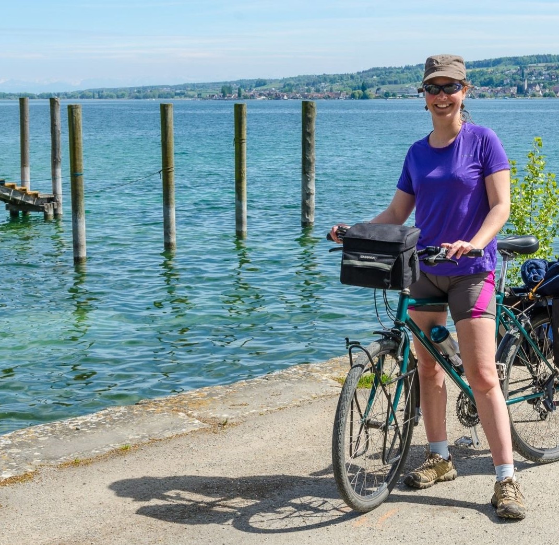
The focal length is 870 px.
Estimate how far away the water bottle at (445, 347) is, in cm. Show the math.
Opposite edges: (432, 327), (464, 371)
Actual span: about 28.4 cm
Span in pixels = sqrt((464 - 432)^2 + (371 - 327)^2) = 54 px
Distance = focal length * actual span / span in pixels = 870 * 28.4 / 54 = 457.6 cm
